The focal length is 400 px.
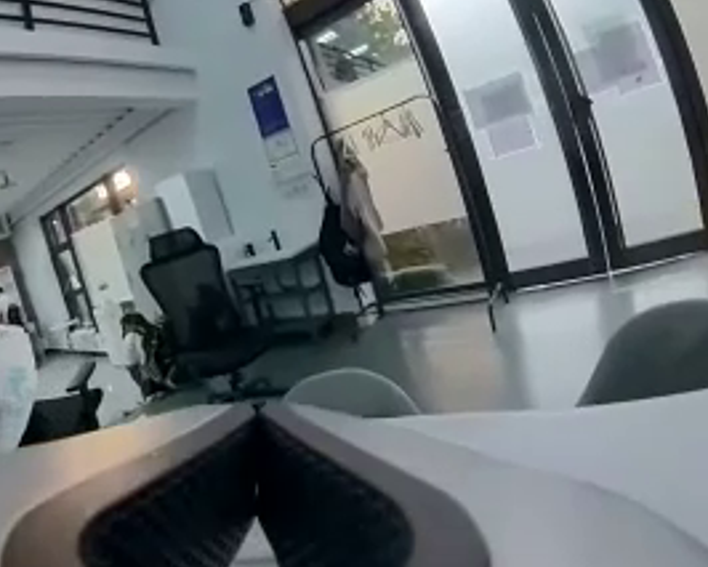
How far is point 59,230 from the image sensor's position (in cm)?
427.8

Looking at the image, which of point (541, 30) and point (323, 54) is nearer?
point (541, 30)

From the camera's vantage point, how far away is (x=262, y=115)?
9.386ft

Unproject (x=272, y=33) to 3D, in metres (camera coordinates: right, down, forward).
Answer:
(-0.553, -1.874, 2.606)

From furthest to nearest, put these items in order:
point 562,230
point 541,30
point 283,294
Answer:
point 283,294, point 562,230, point 541,30

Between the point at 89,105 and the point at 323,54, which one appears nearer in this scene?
the point at 89,105

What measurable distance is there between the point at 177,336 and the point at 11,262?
162.54 inches

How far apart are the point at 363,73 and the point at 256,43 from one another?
0.873m

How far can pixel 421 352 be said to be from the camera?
244.8 centimetres

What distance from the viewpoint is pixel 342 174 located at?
8.821 feet

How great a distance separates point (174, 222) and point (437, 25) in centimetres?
264.2

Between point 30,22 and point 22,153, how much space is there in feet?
5.677

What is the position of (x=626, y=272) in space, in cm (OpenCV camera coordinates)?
(177.6, -1.3, 249.9)

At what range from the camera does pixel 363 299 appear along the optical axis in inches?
121.53

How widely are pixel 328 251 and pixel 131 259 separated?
209.3cm

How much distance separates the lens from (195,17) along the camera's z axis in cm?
277.6

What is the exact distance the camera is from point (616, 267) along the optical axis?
2534mm

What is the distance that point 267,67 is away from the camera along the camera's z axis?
2.713 m

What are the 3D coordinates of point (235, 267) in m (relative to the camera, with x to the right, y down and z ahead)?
(-0.942, -0.113, 3.141)

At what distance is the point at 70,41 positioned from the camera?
1970 mm

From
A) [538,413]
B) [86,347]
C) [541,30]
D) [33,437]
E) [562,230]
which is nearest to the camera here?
[538,413]

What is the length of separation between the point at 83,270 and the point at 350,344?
3763mm
